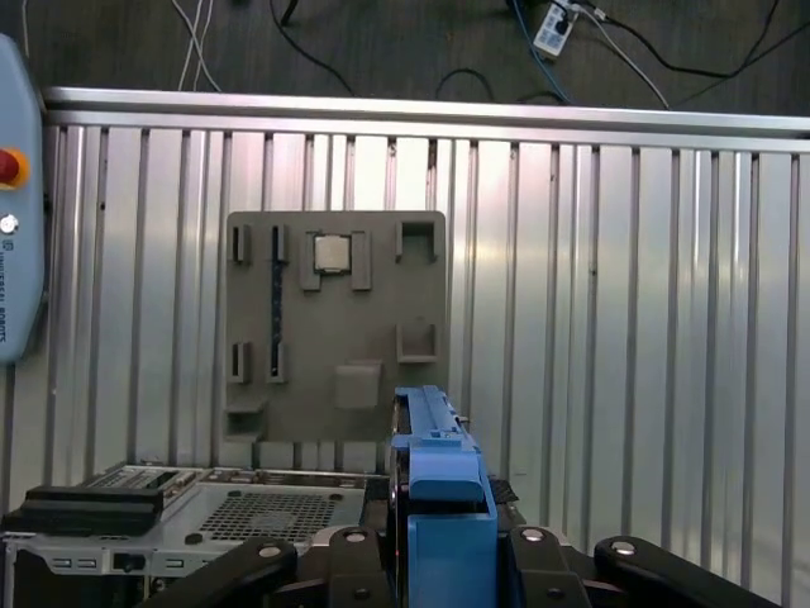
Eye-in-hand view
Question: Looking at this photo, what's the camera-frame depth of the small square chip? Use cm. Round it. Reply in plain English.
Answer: The z-distance from the camera to the small square chip is 47 cm.

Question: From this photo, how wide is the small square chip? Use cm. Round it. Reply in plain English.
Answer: From the image, the width of the small square chip is estimated at 3 cm.

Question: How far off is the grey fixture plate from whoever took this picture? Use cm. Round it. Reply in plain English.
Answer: The grey fixture plate has a depth from the camera of 47 cm.

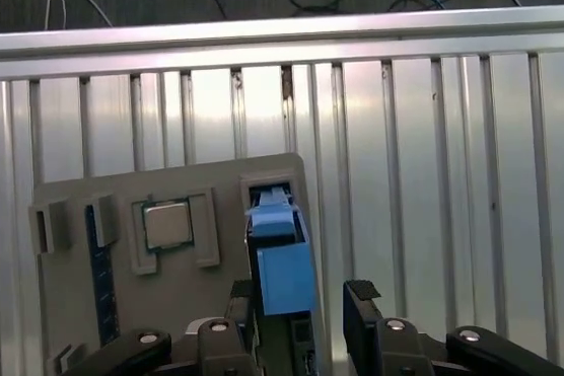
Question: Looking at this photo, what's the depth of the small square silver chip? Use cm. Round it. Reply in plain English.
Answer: The z-distance from the camera to the small square silver chip is 30 cm.

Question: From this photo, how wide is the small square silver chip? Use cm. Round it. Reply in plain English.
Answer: From the image, the width of the small square silver chip is estimated at 3 cm.

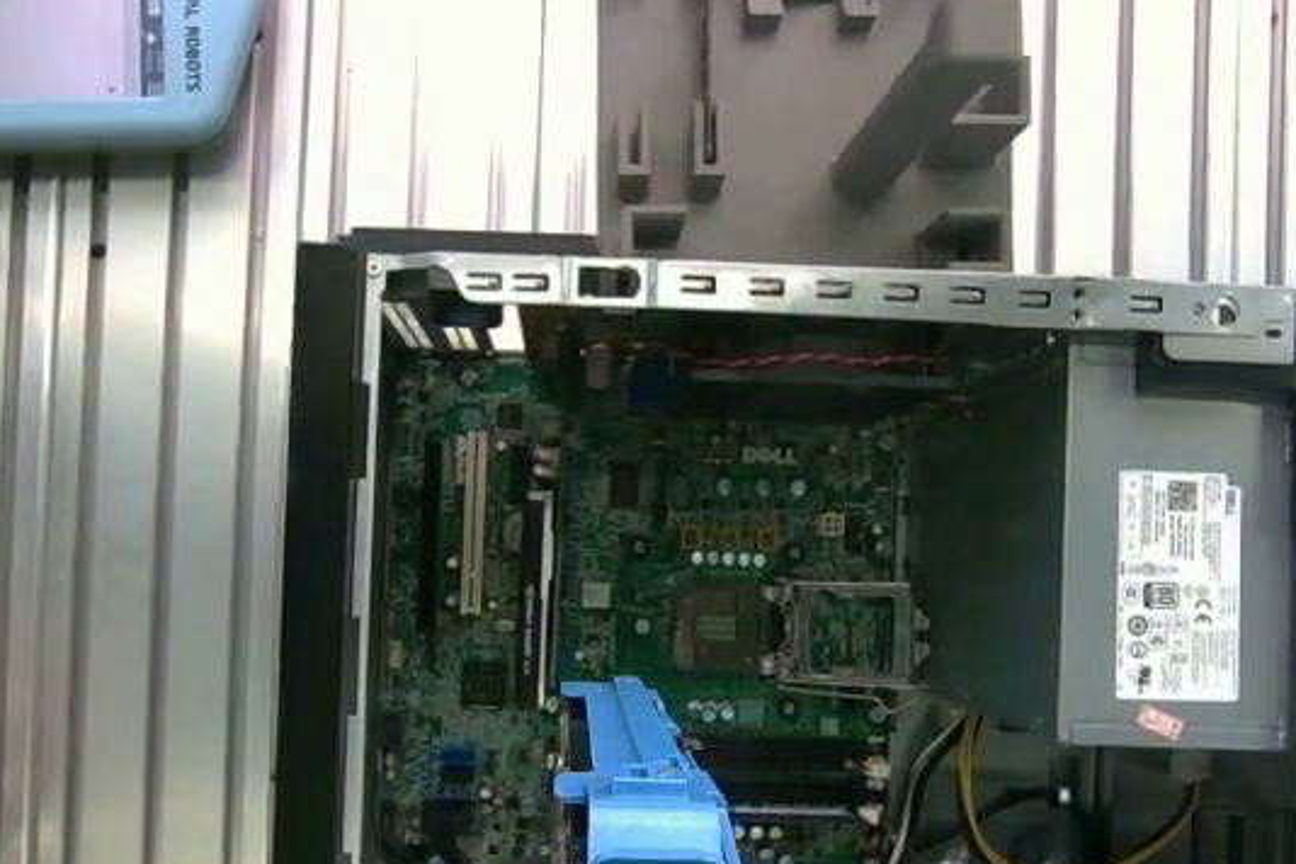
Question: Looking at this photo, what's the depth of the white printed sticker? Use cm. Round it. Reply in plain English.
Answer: The z-distance from the camera to the white printed sticker is 32 cm.

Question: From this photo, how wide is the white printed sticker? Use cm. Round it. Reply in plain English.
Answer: From the image, the width of the white printed sticker is estimated at 4 cm.

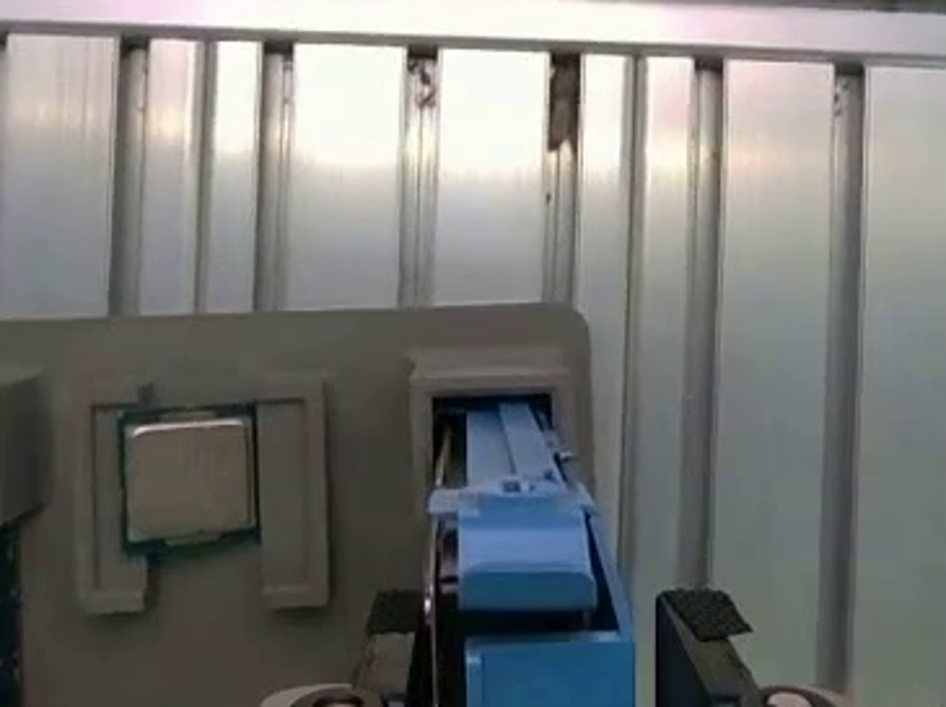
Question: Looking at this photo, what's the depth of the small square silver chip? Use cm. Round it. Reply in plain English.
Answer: The z-distance from the camera to the small square silver chip is 26 cm.

